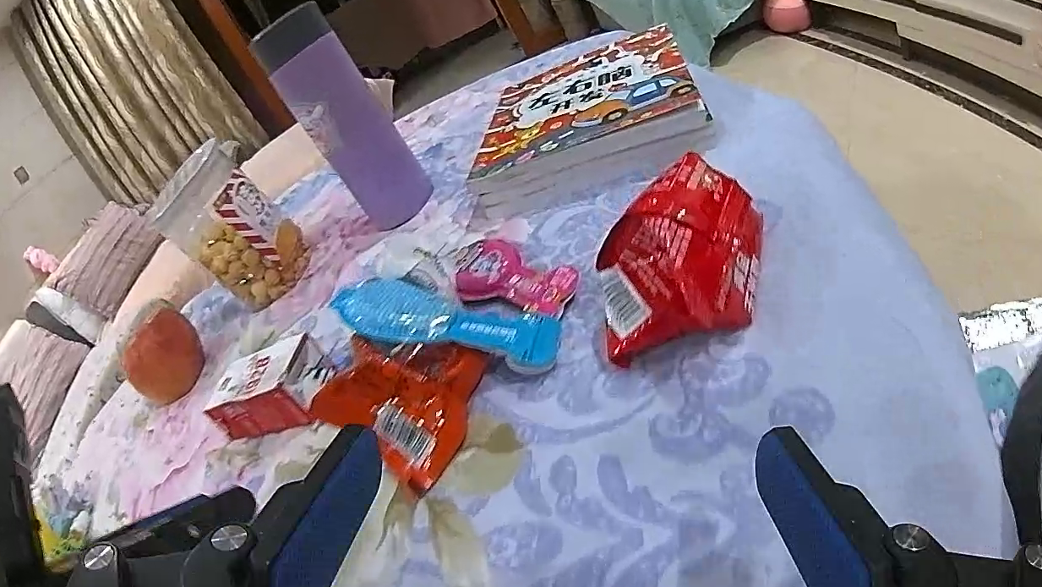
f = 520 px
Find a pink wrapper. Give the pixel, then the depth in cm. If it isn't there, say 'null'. <512, 282>, 27.3 centimetres
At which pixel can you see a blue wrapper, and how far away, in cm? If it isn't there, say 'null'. <452, 322>, 22.6 centimetres
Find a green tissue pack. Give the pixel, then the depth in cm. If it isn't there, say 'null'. null
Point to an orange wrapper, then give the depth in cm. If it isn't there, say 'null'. <402, 398>, 20.8 centimetres
